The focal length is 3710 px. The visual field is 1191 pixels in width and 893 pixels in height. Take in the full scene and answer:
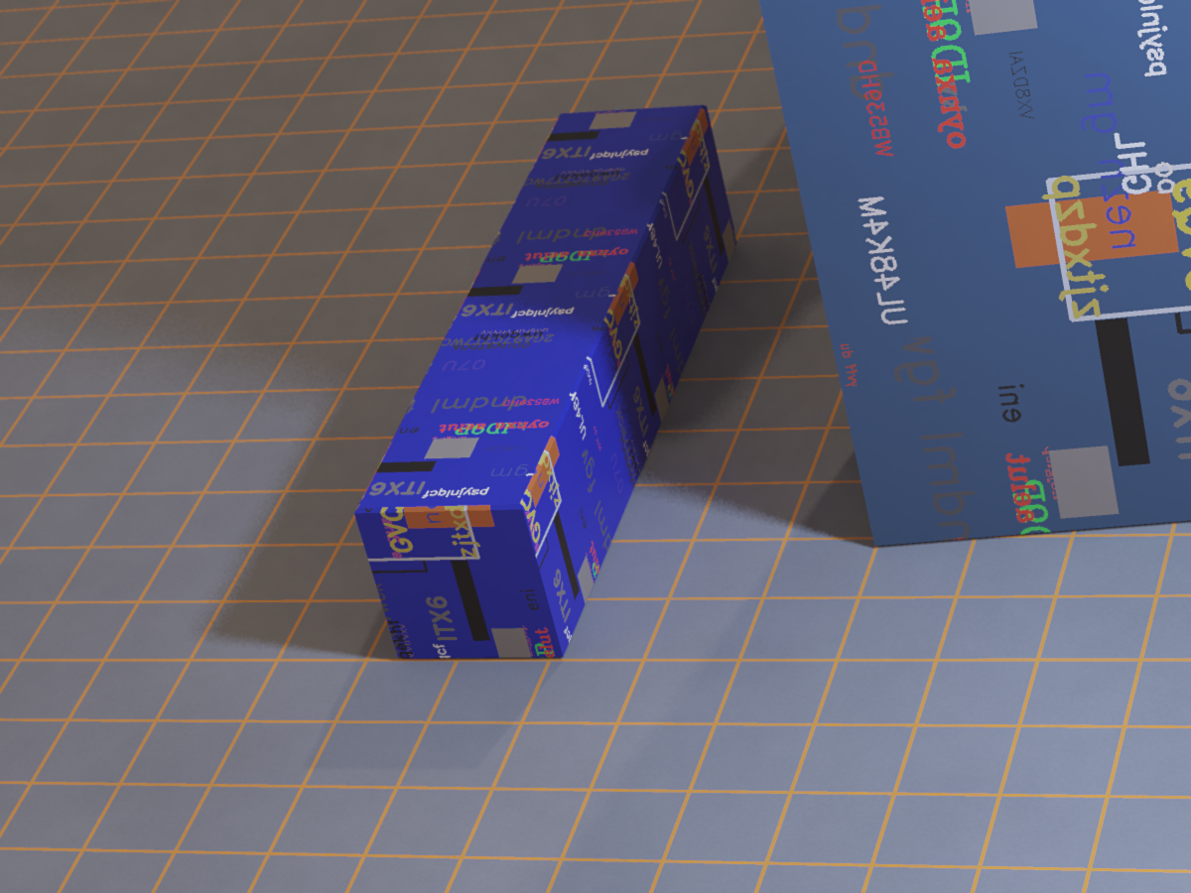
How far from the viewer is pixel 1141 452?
80.3cm

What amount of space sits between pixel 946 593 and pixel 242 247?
277 mm

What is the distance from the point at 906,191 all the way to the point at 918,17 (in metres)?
0.04

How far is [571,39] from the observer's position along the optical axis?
1069mm

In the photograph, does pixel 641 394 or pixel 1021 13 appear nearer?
pixel 1021 13

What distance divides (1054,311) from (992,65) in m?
0.06

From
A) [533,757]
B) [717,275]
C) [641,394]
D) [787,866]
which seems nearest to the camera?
[787,866]

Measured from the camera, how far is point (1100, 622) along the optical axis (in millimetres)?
789

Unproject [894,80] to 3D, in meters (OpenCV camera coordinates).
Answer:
(0.061, -0.075, 0.760)

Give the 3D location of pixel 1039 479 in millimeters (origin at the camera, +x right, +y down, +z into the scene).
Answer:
(97, 7, 811)

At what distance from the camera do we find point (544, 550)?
0.81m

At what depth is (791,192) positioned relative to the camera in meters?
0.97

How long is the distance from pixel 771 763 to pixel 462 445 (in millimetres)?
106

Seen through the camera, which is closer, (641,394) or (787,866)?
(787,866)

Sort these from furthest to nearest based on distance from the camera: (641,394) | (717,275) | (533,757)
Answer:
1. (717,275)
2. (641,394)
3. (533,757)

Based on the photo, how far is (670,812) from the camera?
0.77 m

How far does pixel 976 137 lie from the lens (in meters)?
0.76

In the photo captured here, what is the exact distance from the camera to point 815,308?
0.92 m

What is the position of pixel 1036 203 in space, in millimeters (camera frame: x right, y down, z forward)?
(92, -50, 771)

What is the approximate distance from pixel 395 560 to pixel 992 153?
16.0 centimetres

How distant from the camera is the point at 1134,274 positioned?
777mm

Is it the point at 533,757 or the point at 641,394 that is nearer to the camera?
the point at 533,757

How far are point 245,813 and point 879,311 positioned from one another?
0.17 m
